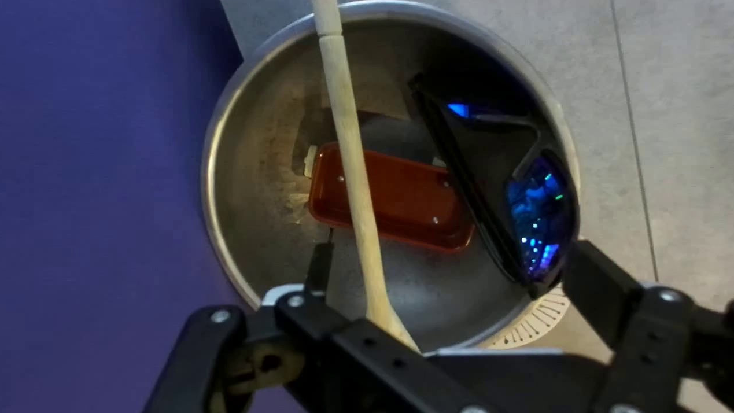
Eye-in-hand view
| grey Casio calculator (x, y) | Not visible. |
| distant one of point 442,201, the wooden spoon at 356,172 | Point 442,201. |
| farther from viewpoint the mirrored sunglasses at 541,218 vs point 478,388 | The mirrored sunglasses at 541,218. |
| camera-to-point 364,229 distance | 21 cm. |
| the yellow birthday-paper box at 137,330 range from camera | Not in view. |
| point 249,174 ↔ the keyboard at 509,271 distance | No keyboard in this image. |
